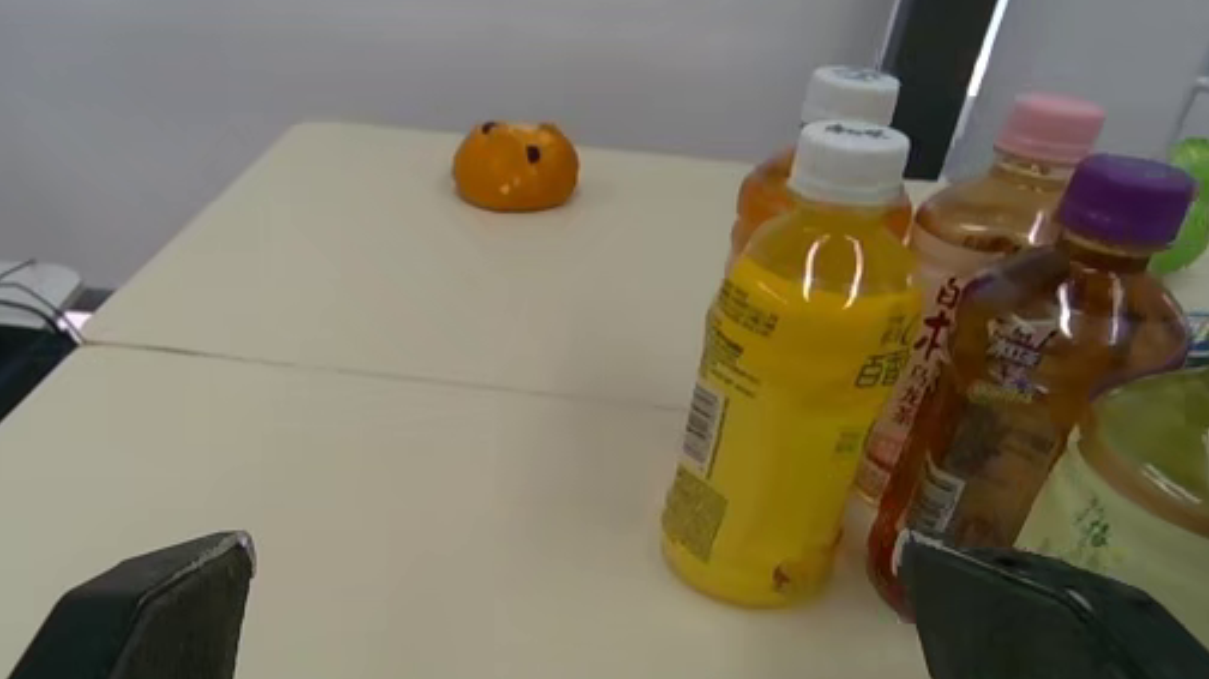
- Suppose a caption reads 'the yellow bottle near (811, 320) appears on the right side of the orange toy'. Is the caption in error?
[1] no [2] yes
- 1
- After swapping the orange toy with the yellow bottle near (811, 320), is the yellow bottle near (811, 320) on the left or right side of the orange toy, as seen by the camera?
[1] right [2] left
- 2
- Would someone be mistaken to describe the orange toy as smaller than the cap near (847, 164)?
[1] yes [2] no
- 1
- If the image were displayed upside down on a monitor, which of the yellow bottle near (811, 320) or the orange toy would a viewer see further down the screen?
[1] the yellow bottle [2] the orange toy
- 2
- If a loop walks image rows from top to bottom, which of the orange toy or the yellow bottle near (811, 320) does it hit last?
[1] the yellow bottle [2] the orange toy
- 1
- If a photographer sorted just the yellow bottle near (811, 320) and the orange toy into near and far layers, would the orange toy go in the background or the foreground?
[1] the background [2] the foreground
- 1
